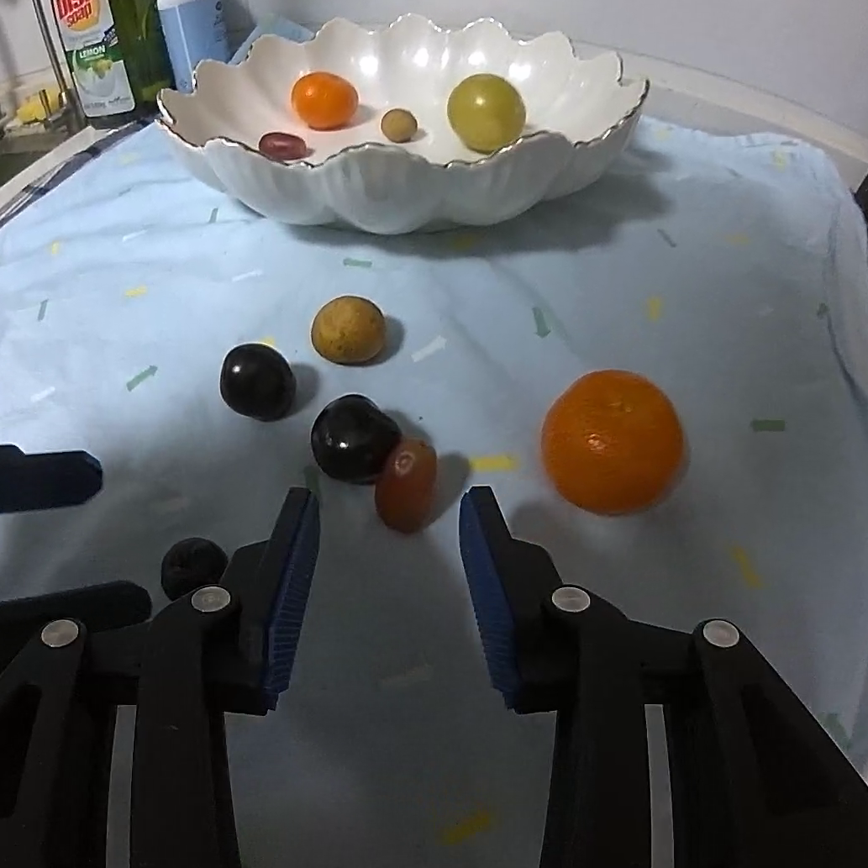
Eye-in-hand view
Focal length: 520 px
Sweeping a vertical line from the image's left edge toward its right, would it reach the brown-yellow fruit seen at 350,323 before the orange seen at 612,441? yes
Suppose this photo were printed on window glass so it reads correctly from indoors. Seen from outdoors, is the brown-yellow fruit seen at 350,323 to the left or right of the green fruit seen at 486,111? right
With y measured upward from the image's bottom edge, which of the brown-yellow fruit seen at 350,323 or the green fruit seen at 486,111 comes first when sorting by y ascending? the brown-yellow fruit
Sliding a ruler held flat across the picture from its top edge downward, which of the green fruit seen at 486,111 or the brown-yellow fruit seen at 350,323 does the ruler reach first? the green fruit
